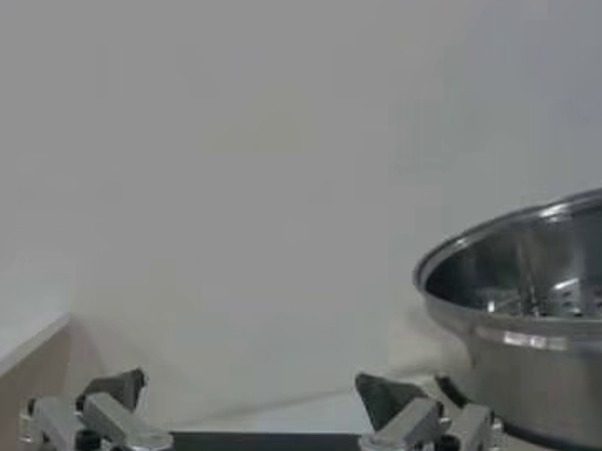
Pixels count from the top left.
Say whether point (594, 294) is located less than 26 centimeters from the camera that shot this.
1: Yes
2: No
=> 2
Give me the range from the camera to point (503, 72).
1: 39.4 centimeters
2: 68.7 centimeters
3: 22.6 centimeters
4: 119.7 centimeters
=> 2
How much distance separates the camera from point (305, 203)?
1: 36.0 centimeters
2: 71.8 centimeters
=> 2
